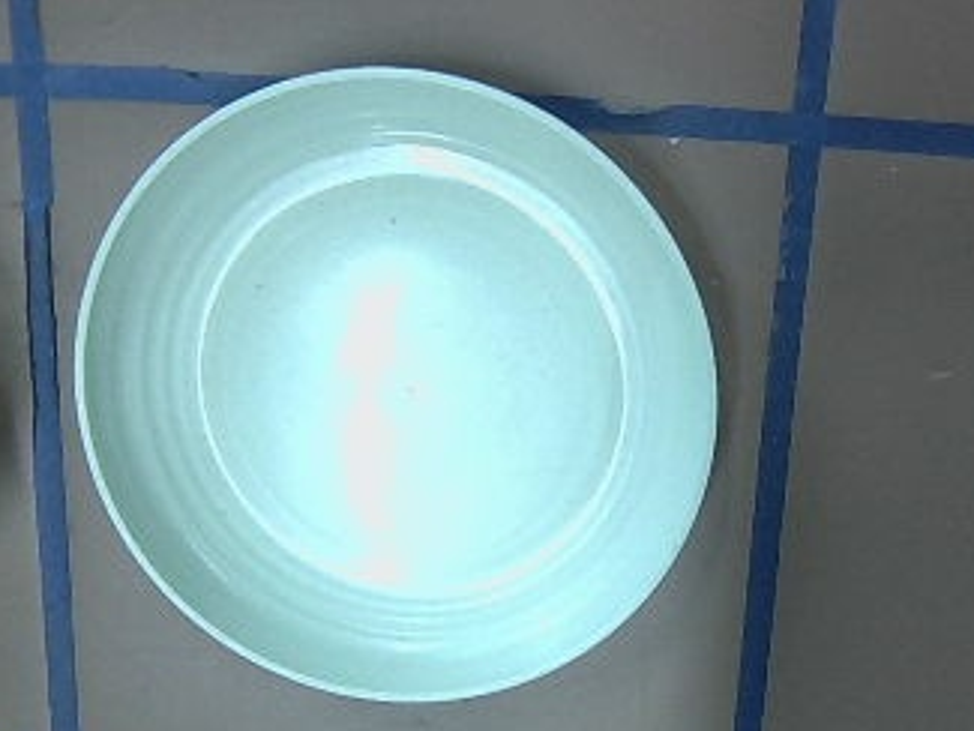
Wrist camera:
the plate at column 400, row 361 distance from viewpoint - 441mm
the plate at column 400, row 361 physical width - 193mm
